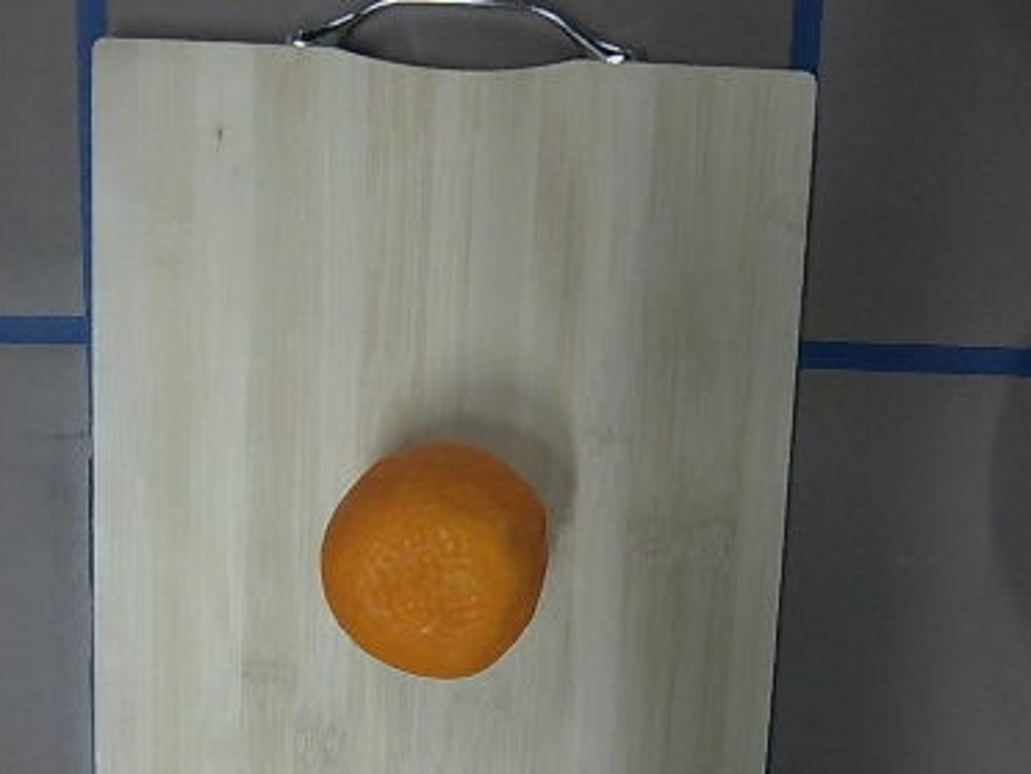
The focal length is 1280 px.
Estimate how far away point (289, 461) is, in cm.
44.6
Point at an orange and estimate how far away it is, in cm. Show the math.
Pixel: (433, 559)
Edge pixels: (384, 662), (489, 453)
Apparent size = sqrt((489 - 384)**2 + (662 - 453)**2) = 234 px
Physical size ~ 7.3 cm
Distance = focal length * physical size / apparent size = 1280 * 7.3 / 234 = 39.9 cm
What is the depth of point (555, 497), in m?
0.449
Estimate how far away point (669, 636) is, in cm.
45.8
